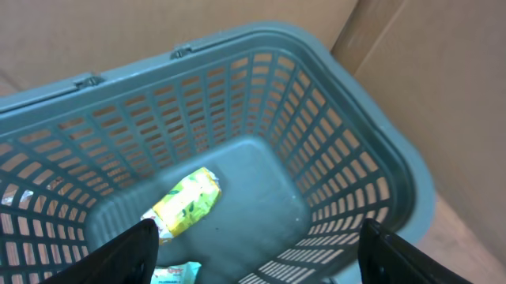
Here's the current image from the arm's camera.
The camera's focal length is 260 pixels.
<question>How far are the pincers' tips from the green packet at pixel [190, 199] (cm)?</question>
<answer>Around 35.8 cm, I'd say.</answer>
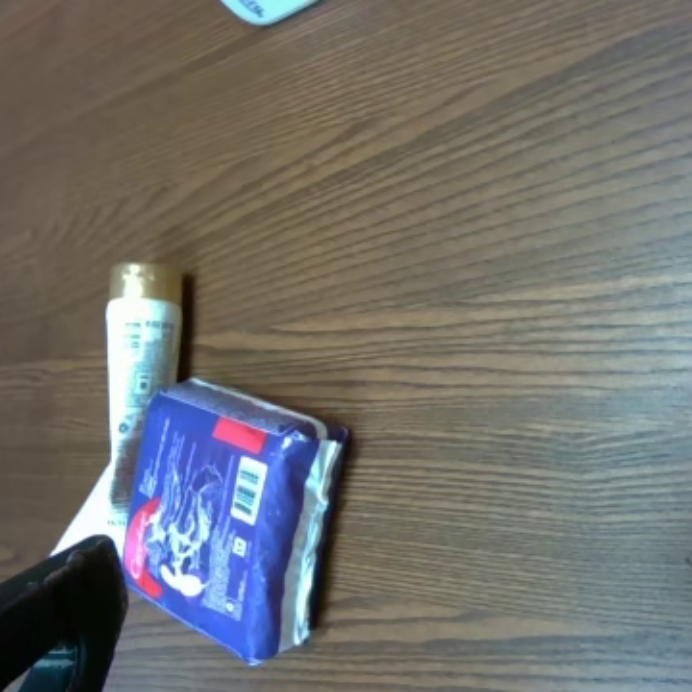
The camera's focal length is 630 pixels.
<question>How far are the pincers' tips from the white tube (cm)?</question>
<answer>Around 37.3 cm, I'd say.</answer>
